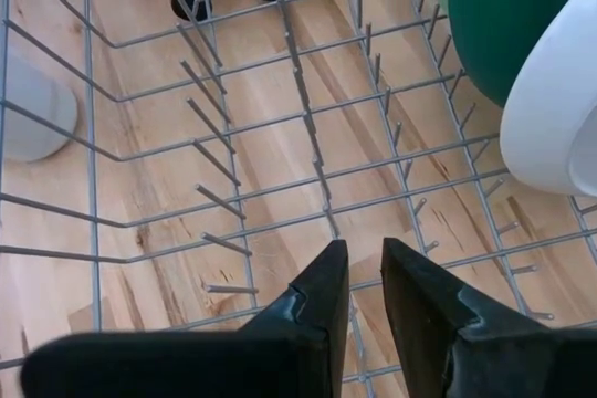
[request] Is the white plate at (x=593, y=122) further left than the gripper is?
[reply] No.
[request] To aim at the white plate, must I shift up or down in what my camera sees?
[reply] Shift up, then it points at the white plate.
[request] Along the gripper's forward direction, how far do the fingertips have left to the white plate? Roughly is fine.
[reply] About 8 cm along the axis.
